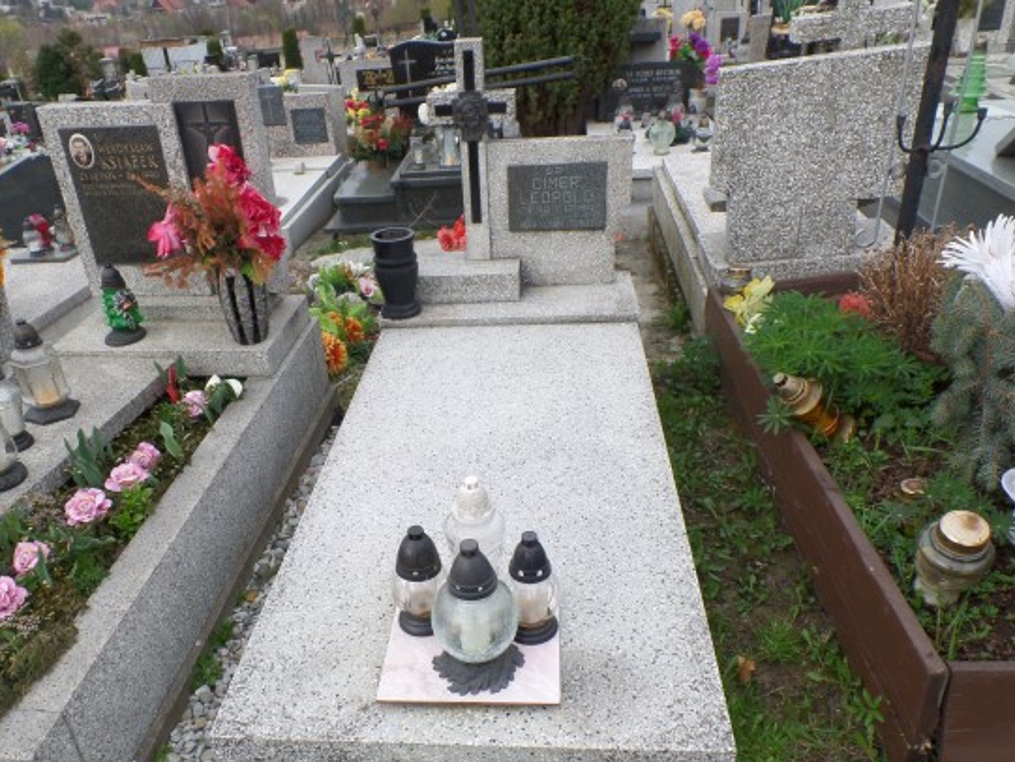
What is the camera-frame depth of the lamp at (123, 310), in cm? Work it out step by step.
Opposite edges: (112, 265), (121, 347)
Actual size across the line of sight ≈ 26.6 cm
Size in the image = √((121 - 112)² + (347 - 265)²) = 82 px
Focal length ≈ 800 px
Distance from the camera = focal length × actual size / size in the image = 800 × 26.6 / 82 = 259.5 cm
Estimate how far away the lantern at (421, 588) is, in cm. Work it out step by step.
Opposite edges: (421, 526), (410, 635)
Actual size across the line of sight ≈ 21.5 cm
Size in the image = √((421 - 410)² + (635 - 526)²) = 110 px
Distance from the camera = focal length × actual size / size in the image = 800 × 21.5 / 110 = 156.4 cm
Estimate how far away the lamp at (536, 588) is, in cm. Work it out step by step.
Opposite edges: (527, 530), (538, 645)
Actual size across the line of sight ≈ 21.9 cm
Size in the image = √((538 - 527)² + (645 - 530)²) = 116 px
Distance from the camera = focal length × actual size / size in the image = 800 × 21.9 / 116 = 151.0 cm
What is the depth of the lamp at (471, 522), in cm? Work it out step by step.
Opposite edges: (470, 475), (500, 571)
Actual size across the line of sight ≈ 21.1 cm
Size in the image = √((500 - 470)² + (571 - 475)²) = 101 px
Distance from the camera = focal length × actual size / size in the image = 800 × 21.1 / 101 = 167.1 cm
